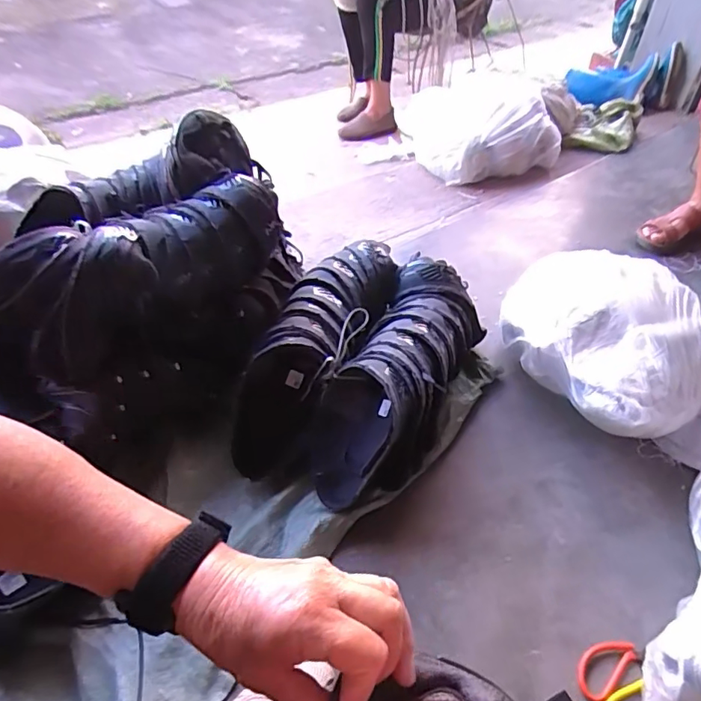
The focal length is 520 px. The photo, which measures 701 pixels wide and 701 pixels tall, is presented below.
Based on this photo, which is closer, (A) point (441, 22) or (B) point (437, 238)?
(B) point (437, 238)

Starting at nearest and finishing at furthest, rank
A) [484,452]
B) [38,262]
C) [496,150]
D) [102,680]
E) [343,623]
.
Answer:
[343,623]
[102,680]
[38,262]
[484,452]
[496,150]

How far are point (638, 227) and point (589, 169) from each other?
431mm

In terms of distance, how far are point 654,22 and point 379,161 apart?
132.4 cm

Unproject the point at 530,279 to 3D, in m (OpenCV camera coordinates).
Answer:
(0.381, -0.148, 1.080)

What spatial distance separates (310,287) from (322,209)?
1.986ft

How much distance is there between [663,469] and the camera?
882 millimetres

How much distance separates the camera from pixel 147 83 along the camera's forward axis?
238.9 centimetres

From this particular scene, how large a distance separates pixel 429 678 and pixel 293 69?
9.277 ft

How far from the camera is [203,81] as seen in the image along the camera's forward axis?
7.217 ft

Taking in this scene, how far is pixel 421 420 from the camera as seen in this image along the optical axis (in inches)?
31.28

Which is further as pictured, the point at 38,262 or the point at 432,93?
the point at 432,93

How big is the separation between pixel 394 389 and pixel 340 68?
7.013 feet

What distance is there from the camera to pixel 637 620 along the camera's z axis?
696mm

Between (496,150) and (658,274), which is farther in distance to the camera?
(496,150)

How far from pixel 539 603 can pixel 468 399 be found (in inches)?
14.85

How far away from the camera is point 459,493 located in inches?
34.54

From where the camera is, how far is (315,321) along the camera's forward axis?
0.91 meters

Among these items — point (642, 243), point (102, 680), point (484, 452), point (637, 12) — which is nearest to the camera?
point (102, 680)

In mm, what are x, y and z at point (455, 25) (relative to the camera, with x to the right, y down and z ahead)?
(394, -1194, 1988)

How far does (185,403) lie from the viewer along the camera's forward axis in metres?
0.85

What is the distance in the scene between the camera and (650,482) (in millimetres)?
871

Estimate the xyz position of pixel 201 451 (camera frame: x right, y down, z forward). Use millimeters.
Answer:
(-233, 162, 838)
